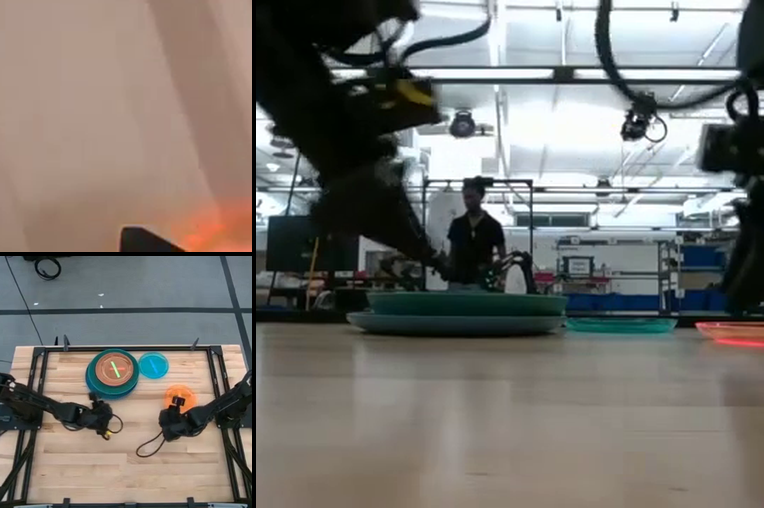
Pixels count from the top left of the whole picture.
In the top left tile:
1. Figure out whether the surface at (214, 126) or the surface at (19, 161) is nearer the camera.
the surface at (19, 161)
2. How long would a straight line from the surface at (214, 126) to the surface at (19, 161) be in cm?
7.7 centimetres
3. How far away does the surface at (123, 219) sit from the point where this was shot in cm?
17.0 centimetres
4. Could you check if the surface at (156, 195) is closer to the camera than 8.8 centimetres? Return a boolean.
false
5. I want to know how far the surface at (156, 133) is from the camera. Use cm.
18.5 centimetres
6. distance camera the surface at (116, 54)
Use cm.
18.1 centimetres
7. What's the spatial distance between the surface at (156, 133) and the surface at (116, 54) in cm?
2.8 centimetres
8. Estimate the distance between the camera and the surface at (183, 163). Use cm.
19.0 centimetres
